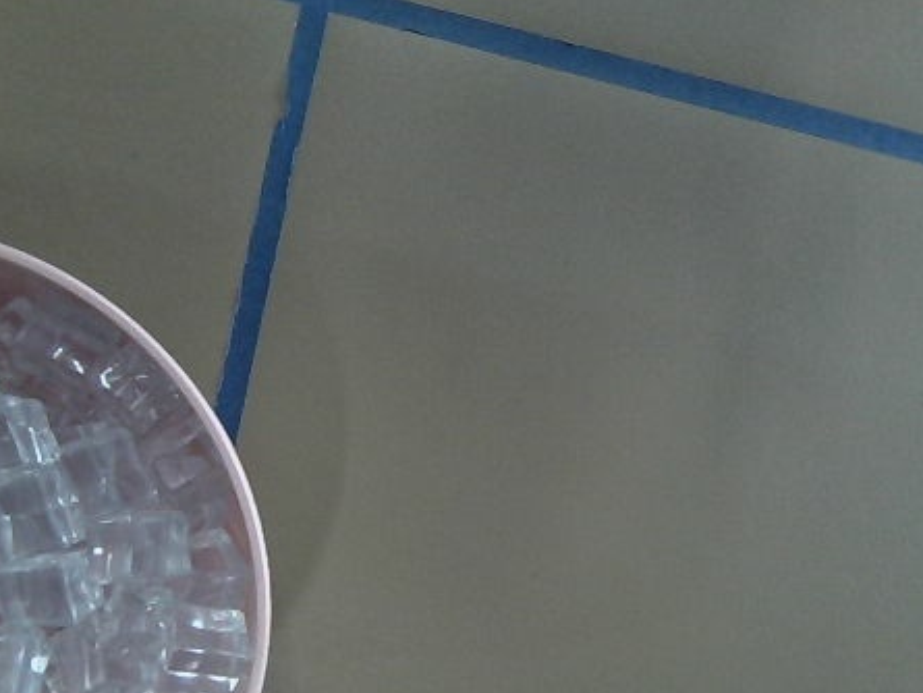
The actual length of the ice near x=133, y=544 is close to 3.0 cm.
A grasp on the ice near x=133, y=544 requires a jaw opening of about 2.1 cm.
